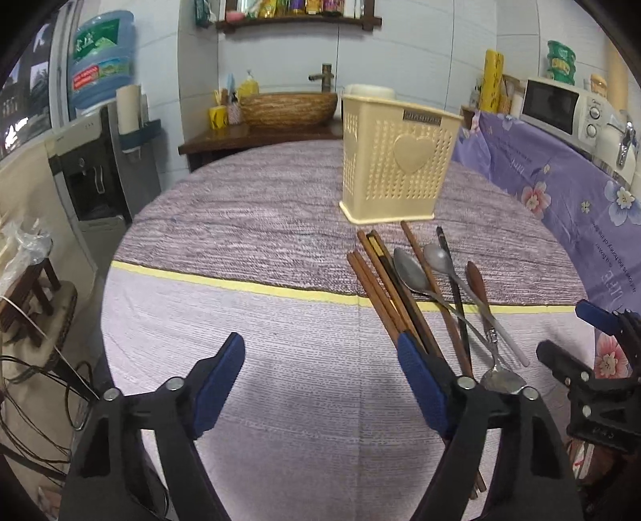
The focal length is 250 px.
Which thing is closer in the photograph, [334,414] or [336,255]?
[334,414]

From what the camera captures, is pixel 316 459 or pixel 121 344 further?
pixel 121 344

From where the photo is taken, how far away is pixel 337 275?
0.234 m

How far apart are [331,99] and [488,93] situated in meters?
0.787

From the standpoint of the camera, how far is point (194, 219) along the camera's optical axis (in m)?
0.302

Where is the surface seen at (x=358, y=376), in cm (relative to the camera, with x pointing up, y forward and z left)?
(-7.5, 15.9, -2.6)

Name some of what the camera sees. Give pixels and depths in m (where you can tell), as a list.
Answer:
- wooden sink stand (267,134): 0.737 m
- cream perforated utensil holder (395,166): 0.257 m
- wood-handled utensil (476,282): 0.218 m
- water dispenser (100,160)

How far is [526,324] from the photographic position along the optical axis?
186mm

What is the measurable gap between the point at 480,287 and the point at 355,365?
0.507ft

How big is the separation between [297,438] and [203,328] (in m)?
0.114

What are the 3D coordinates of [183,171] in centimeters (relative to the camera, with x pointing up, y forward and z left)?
(40.0, 83.8, 56.5)

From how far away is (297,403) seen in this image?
14.3 centimetres

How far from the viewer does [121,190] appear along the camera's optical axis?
0.615 m

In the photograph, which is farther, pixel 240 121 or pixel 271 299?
pixel 240 121

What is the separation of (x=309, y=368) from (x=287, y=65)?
4.173 feet

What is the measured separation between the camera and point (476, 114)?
821 mm

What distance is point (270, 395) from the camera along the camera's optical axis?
146 millimetres

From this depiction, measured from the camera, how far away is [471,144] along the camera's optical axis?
2.310ft
